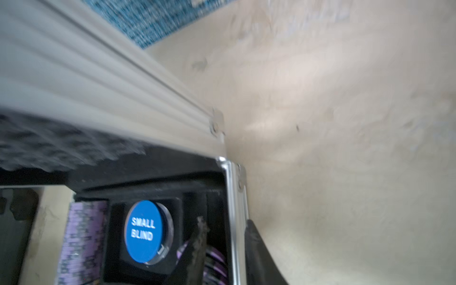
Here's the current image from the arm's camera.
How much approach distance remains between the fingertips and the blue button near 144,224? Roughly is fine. About 0.04 metres, forward only.
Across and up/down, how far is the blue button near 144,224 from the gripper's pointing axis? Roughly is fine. You'd move 0.08 metres to the left and 0.04 metres down.
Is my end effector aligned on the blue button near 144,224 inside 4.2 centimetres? no
